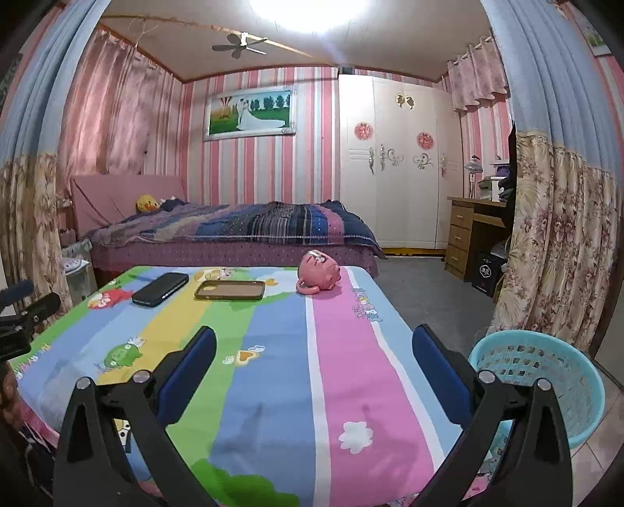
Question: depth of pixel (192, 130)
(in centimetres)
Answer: approx. 288.7cm

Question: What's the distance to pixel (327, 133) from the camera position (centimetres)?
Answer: approx. 295.9cm

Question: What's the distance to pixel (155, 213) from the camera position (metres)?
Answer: approx. 2.064m

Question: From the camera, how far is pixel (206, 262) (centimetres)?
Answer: approx. 129.2cm

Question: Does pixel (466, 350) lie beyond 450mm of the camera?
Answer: yep

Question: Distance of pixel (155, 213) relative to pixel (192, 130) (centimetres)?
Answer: approx. 165.7cm

